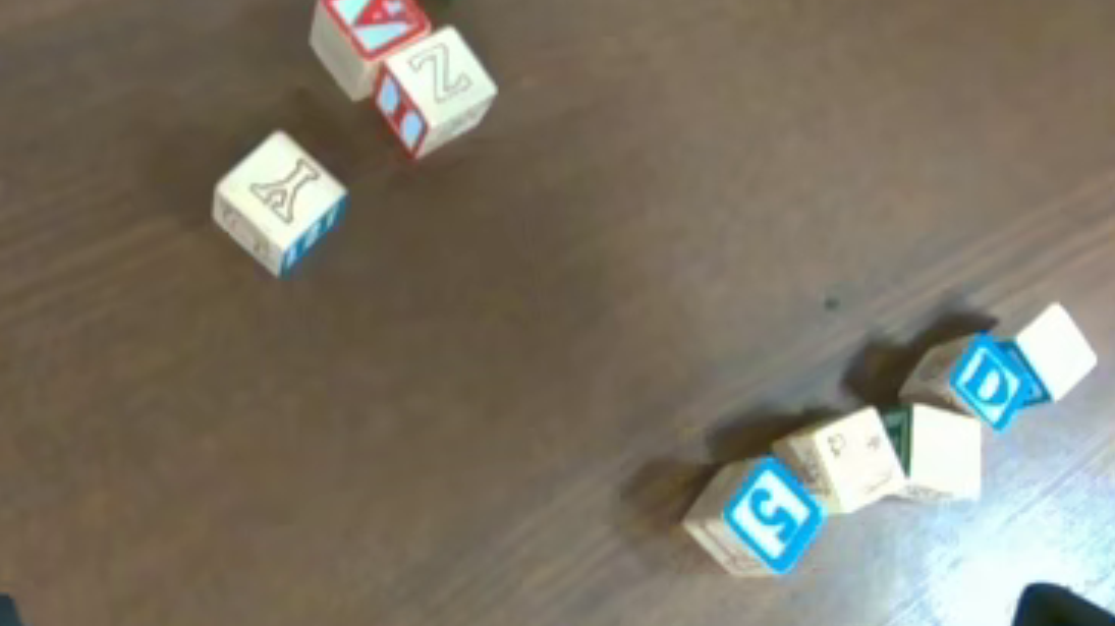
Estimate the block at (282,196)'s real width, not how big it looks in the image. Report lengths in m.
0.036 m
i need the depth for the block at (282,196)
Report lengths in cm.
31.8 cm
